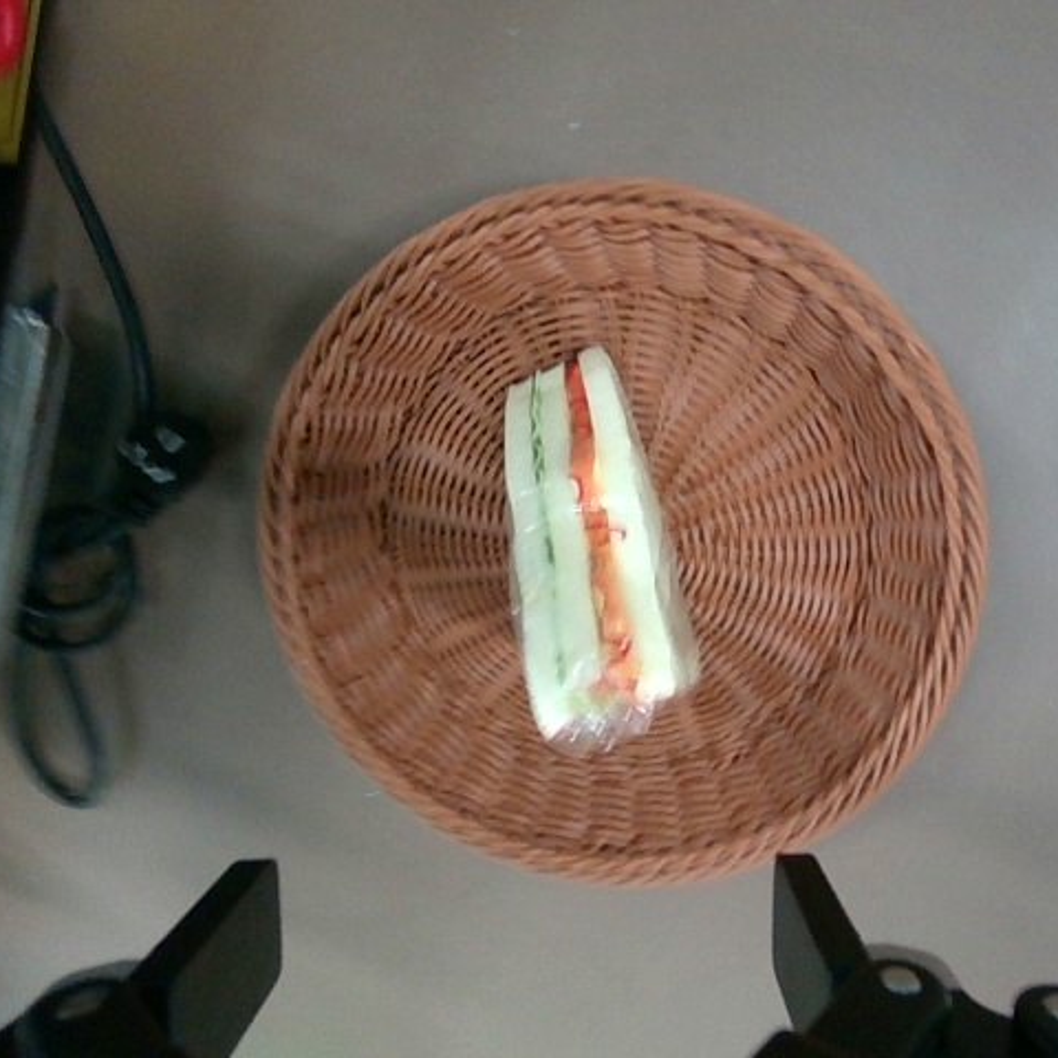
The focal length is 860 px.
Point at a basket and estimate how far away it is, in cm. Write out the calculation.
Position in the image: (812, 457)
Edges: (261, 532), (984, 532)
Size in pixels = 984 - 261 = 723 px
True size ~ 28.7 cm
Distance = focal length * true size / size in pixels = 860 * 28.7 / 723 = 34.1 cm
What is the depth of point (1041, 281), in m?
0.35
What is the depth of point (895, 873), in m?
0.43
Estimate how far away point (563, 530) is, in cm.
30.2
